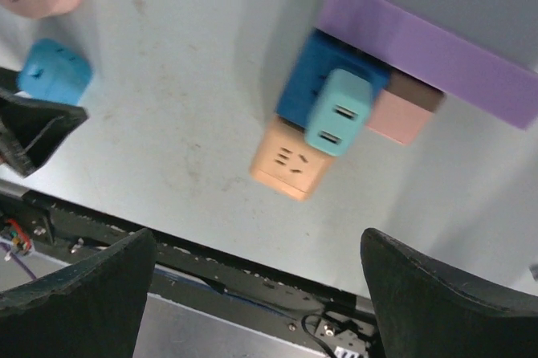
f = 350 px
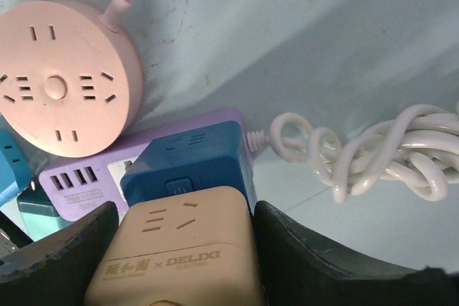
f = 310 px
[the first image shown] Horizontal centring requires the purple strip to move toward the left.
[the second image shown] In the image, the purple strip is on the left.
